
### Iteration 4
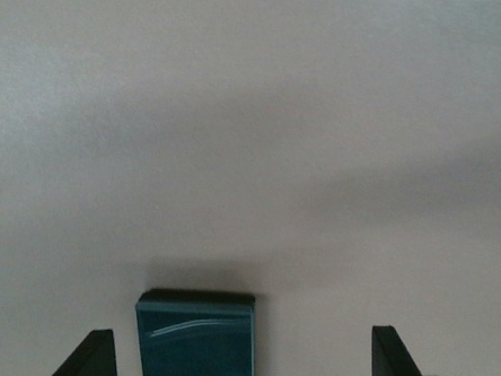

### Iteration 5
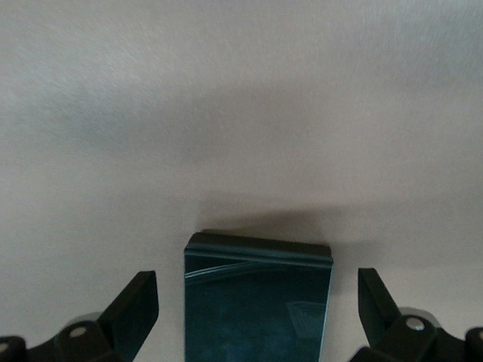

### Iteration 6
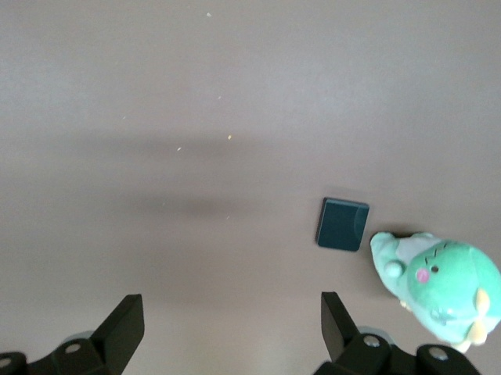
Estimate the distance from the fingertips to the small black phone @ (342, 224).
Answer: Around 366 millimeters to the small black phone @ (342, 224).
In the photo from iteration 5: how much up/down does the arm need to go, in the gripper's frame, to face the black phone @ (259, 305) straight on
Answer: Around 12 millimeters down, I think.
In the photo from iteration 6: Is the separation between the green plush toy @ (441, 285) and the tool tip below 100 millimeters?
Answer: nope
